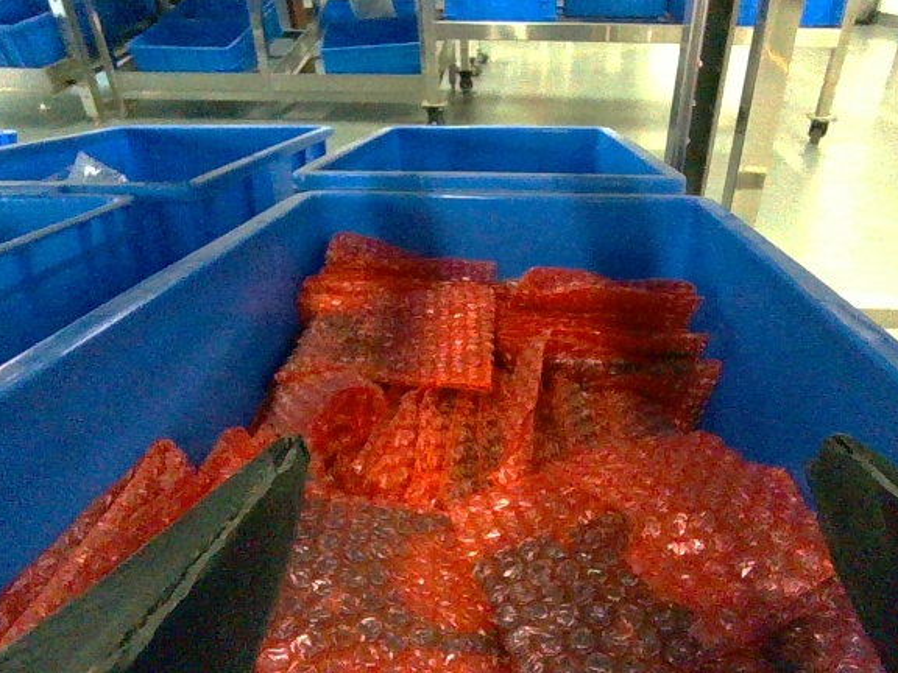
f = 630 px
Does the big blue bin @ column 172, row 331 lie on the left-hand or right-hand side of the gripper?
left
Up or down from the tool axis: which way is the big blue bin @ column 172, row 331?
down
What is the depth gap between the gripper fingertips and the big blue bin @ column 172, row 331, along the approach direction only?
0.188 metres
